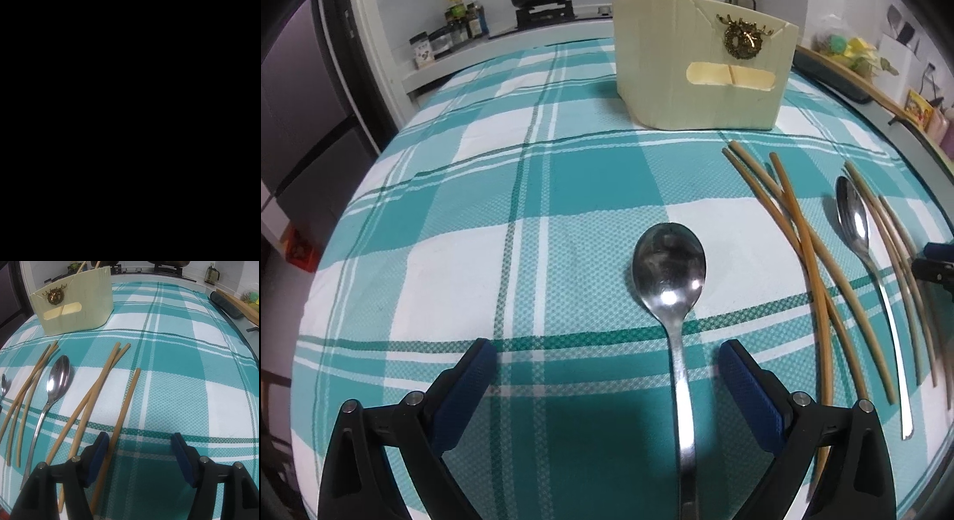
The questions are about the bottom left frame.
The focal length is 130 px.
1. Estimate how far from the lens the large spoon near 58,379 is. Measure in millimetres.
142
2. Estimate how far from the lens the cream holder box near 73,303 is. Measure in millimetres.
173
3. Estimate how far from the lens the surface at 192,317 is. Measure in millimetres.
244
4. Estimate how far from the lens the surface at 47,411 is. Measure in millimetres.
137
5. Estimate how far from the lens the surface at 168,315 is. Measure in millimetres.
244
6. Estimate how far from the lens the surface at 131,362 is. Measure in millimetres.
168
